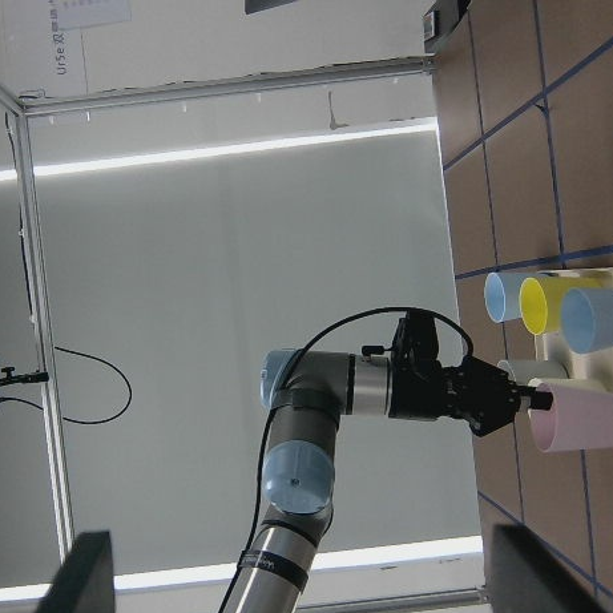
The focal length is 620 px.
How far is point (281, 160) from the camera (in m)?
2.293
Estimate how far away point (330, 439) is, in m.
0.677
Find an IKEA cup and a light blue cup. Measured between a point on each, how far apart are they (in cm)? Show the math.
IKEA cup: at (540, 293), depth ≈ 80.0 cm
Light blue cup: at (600, 318), depth ≈ 67.1 cm
Gap across the image ≈ 3.3 cm
Depth gap = 80.0 - 67.1 = 12.9 cm
Total distance = sqrt(gap across the image^2 + depth gap^2) = sqrt(3.3^2 + 12.9^2) = 13.3 cm
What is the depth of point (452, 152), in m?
1.286
